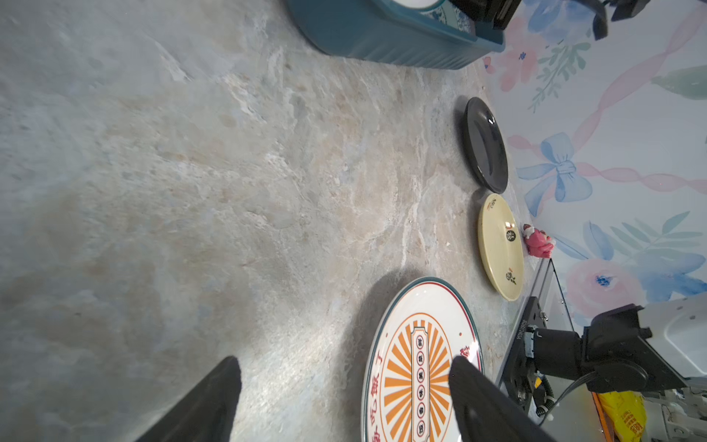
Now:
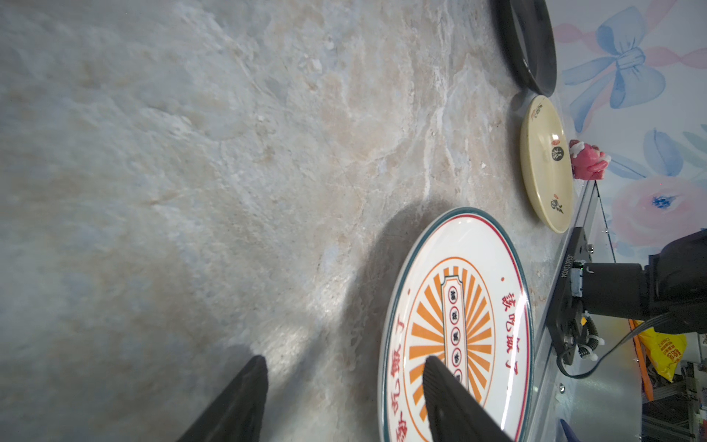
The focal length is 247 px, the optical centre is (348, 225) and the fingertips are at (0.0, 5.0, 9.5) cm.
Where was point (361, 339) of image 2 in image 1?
[351, 367]
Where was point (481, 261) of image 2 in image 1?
[443, 318]
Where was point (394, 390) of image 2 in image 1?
[372, 407]
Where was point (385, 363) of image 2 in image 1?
[367, 385]
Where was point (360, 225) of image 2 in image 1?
[356, 284]
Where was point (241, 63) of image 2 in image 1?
[295, 184]
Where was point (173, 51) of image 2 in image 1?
[262, 180]
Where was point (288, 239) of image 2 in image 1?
[311, 291]
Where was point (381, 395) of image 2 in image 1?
[363, 408]
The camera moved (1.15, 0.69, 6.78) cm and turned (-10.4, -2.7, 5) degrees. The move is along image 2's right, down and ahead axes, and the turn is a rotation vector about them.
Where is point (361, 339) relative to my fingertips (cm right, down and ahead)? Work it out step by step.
Match in image 1: (351, 367)
Lens distortion: small, but non-square pixels can throw off triangulation
Estimated depth ≈ 12.8 cm
Right of the camera ≈ 0.7 cm
Down from the camera ≈ 5.5 cm
Offset = (right, down, depth) − fingertips = (0.7, 5.5, 12.8) − (0.0, 5.0, 9.5) = (0.7, 0.5, 3.3) cm
If I closed now, would that point be between the fingertips? no
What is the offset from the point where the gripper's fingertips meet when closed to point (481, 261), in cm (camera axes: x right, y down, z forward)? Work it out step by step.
Match in image 1: (443, 318)
Lens distortion: small
Corrected for the turn = (443, 318) rotated by (10.4, 2.7, -5) degrees = (457, 262)
Disparity in x = 457 − 481 = -24 px
Pixels from centre = 457 − 348 = 109 px
Depth = (focal length × move right − pixels from centre × move ahead) / disparity = (247 × 1.15 − 109 × 6.78) / (-24) = (284.05 − 739.02) / (-24) = -454.97 / (-24) = 19.0 cm
Right of the camera ≈ 10.2 cm
Down from the camera ≈ 2.6 cm
Offset = (right, down, depth) − fingertips = (10.2, 2.6, 19.0) − (0.0, 5.0, 9.5) = (10.2, -2.4, 9.5) cm
If I closed now, would that point be between the fingertips? no
